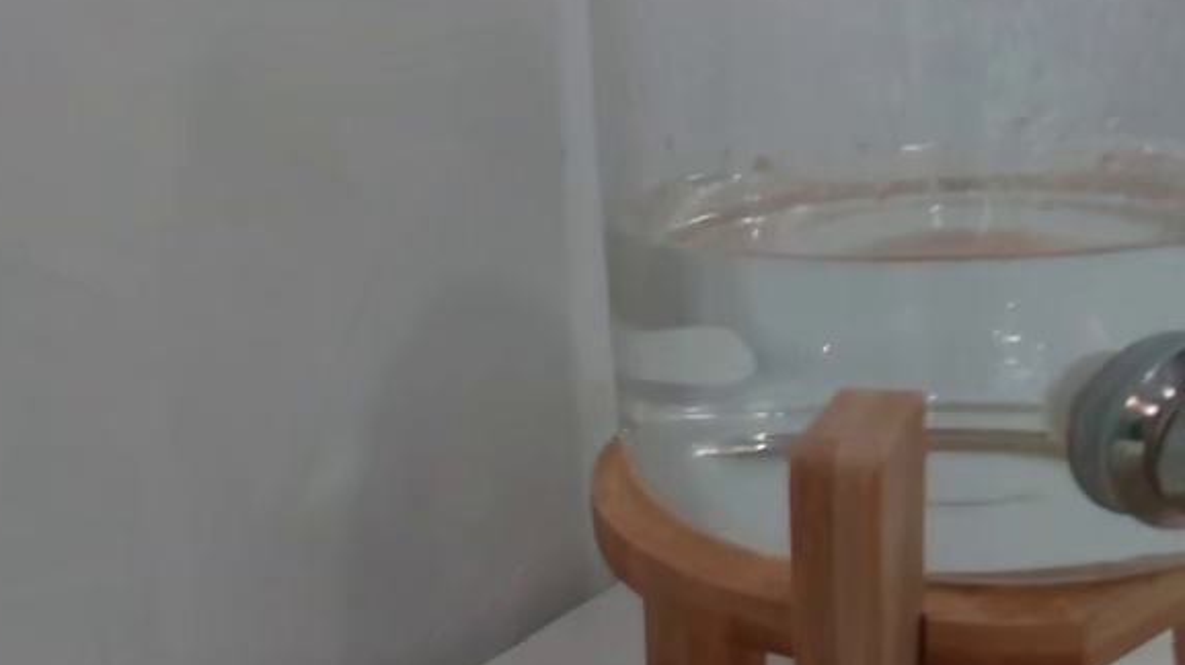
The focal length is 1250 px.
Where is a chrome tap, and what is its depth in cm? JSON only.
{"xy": [1142, 425], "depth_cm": 20.0}
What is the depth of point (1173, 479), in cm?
20.1
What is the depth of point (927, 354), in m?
0.22
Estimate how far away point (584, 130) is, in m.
0.41
